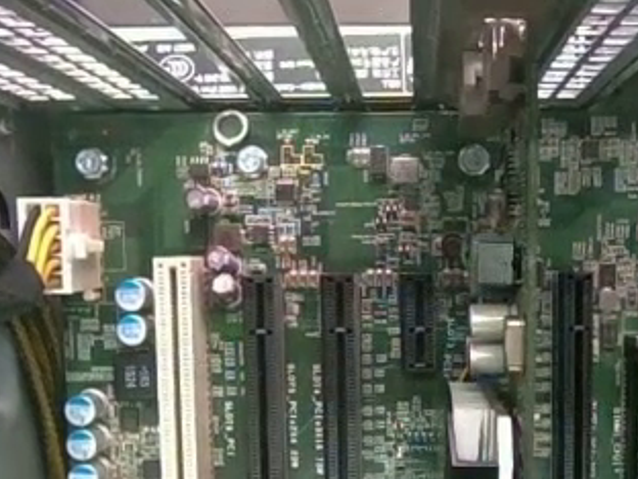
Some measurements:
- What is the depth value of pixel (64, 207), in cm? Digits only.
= 20.2
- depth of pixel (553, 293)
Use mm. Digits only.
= 207
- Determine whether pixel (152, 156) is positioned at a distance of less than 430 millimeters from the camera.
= yes
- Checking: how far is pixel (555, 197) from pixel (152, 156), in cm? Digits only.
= 10.7
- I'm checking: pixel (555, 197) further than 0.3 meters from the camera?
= no
